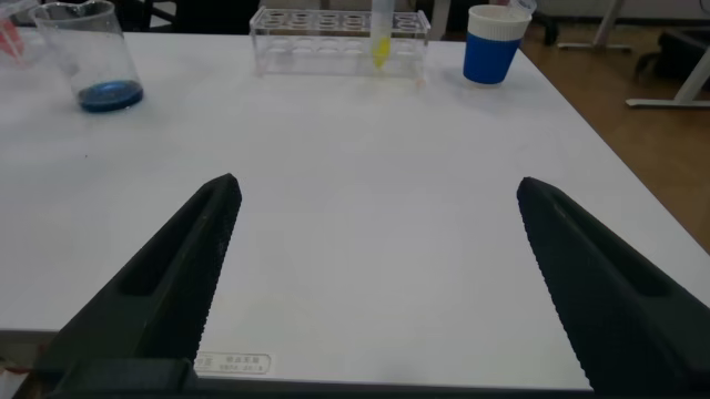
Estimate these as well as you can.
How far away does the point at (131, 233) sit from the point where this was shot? I'd say 29.4 centimeters.
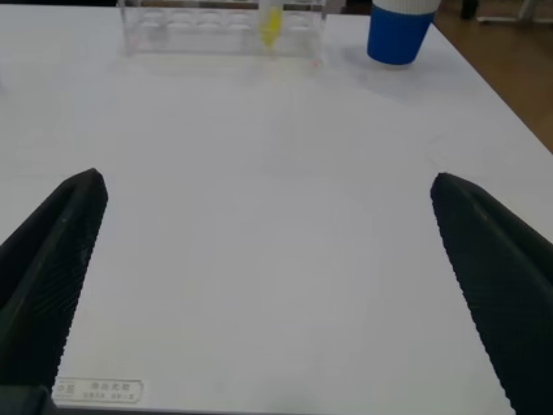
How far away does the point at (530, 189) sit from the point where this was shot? I'd say 37.0 centimeters.
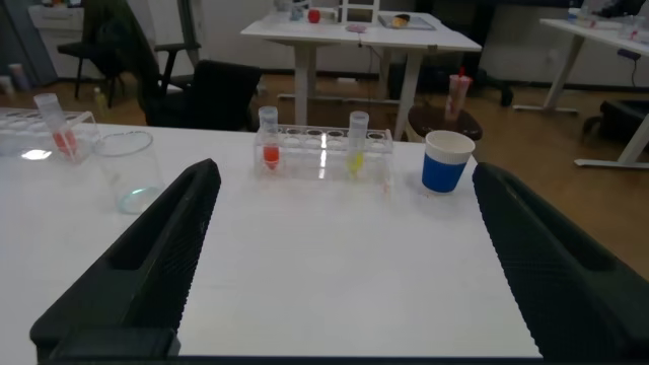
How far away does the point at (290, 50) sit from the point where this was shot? I'd say 331.8 centimeters.
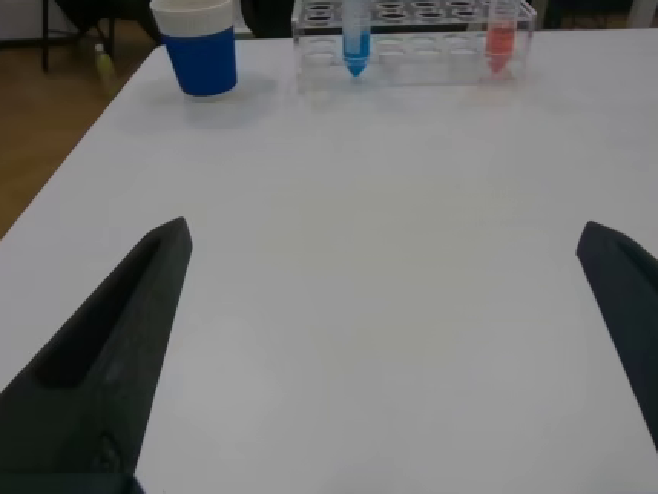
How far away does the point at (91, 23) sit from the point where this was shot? I'd say 266.1 centimeters.
